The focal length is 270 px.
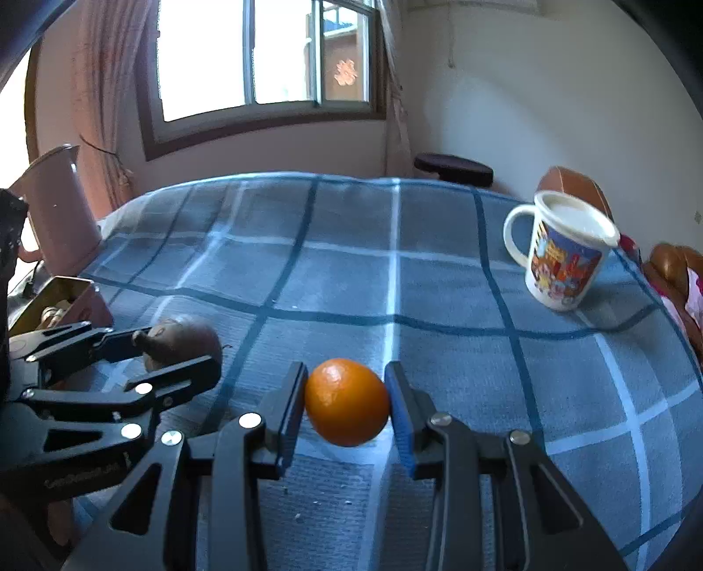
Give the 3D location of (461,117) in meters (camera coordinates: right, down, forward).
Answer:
(1.011, -1.569, 1.742)

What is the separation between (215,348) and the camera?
13.6cm

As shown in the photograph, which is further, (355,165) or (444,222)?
(355,165)

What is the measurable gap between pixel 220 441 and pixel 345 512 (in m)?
0.08

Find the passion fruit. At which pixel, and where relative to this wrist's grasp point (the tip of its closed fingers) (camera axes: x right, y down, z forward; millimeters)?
(184,340), offset (-84, -16, -7)

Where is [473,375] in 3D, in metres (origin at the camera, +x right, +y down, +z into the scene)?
(0.088, 0.051, 0.162)

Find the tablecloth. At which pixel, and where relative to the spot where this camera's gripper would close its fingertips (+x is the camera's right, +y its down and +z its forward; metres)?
(351, 272), offset (0.007, -0.063, 0.126)

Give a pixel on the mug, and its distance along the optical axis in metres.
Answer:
(562, 250), 0.174 metres

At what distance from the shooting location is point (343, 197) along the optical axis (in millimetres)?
309

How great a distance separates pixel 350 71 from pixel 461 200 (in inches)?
82.23

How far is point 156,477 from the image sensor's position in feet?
0.16

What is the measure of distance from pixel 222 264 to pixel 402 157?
2275 millimetres

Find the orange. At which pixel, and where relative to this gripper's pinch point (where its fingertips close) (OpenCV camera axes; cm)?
(346,402), offset (0.0, 0.1, -3.5)

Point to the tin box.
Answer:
(83, 299)

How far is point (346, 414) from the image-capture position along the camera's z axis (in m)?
0.09

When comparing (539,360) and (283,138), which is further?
(283,138)

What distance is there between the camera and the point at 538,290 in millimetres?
218

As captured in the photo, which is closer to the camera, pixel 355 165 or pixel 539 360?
pixel 539 360

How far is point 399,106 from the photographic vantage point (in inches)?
71.12

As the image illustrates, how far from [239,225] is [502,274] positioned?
1.037 ft

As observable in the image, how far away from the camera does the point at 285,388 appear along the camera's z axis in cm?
9.6

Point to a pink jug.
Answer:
(57,206)

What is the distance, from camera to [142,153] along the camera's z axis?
2.533 ft
